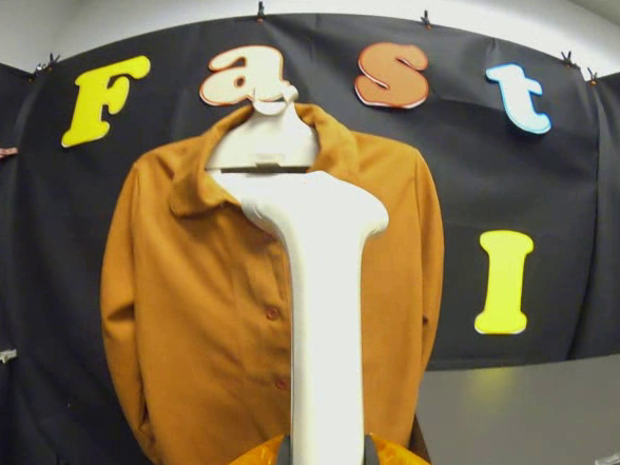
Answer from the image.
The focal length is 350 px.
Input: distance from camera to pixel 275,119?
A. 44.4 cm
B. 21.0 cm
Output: A.
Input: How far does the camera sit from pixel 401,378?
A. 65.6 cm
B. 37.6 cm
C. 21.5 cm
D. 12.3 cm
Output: B.
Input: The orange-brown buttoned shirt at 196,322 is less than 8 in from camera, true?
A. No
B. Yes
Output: A.
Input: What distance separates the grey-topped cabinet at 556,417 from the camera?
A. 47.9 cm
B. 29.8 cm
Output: B.
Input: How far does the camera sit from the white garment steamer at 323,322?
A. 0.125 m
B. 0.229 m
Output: A.
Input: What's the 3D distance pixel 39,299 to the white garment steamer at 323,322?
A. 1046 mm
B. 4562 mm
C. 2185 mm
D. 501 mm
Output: A.
